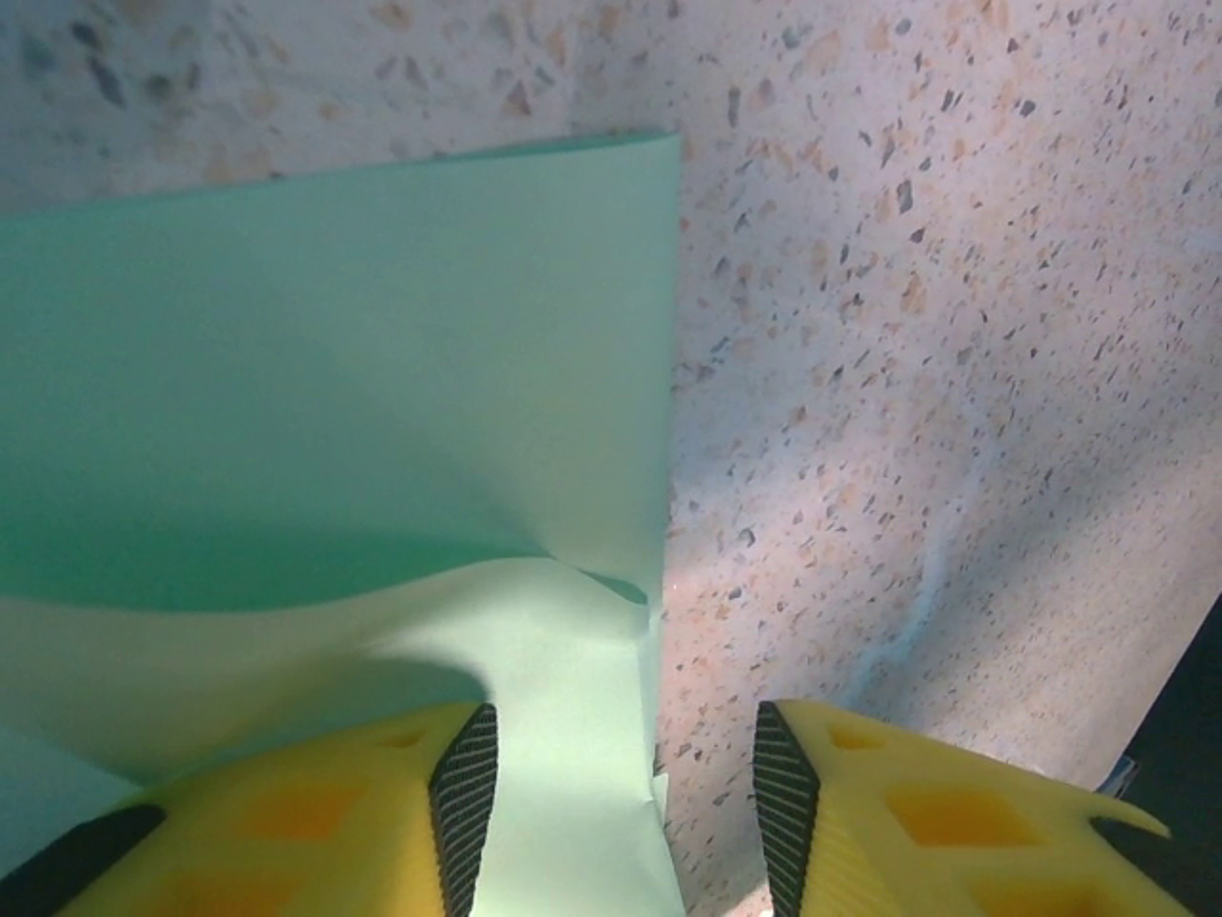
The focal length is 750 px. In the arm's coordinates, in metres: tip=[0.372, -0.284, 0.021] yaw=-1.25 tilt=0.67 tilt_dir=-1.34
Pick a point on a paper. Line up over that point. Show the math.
Paper: pixel (342, 381)
Where the gripper would land: (575, 682)
Offset right in the picture: about -0.021 m
Offset up in the picture: about 0.050 m
Picture right, in the arm's axes = (cos(yaw), sin(yaw)) = (cos(-1.25), sin(-1.25)) = (0.315, -0.949)
Picture up, in the arm's axes = (-sin(yaw), cos(yaw)) = (0.949, 0.315)
Move = offset right * picture right + offset up * picture up = -0.021 * (0.315, -0.949) + 0.050 * (0.949, 0.315) = (0.041, 0.036) m
New position = tip + move = (0.372, -0.284) + (0.041, 0.036) = (0.413, -0.248) m
Distance to move = sqrt(0.041^2 + 0.036^2) = 0.055 m
Already lined up (within 0.02 m)? 0.055 >= 0.02, so no
